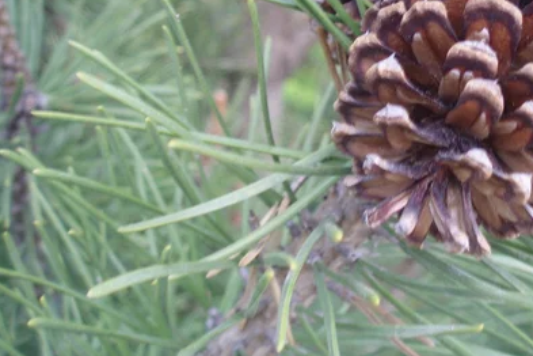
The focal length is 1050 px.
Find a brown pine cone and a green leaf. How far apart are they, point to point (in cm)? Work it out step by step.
Brown pine cone: pixel (474, 106), depth: about 17.0 cm
Green leaf: pixel (208, 205), depth: about 17.5 cm
Difference across the image: about 4.7 cm
Depth difference = 17.5 - 17.0 = 0.5 cm
Total distance = sqrt(difference across the image^2 + depth difference^2) = sqrt(4.7^2 + 0.5^2) = 4.7 cm
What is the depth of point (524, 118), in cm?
16.9
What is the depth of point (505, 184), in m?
0.171
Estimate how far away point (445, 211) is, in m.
0.177
